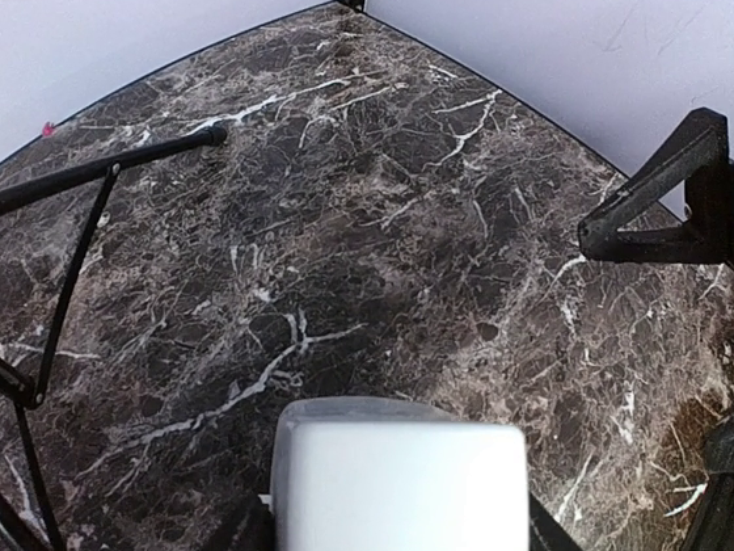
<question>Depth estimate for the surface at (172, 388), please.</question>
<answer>~279 millimeters</answer>
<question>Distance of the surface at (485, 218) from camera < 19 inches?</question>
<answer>yes</answer>
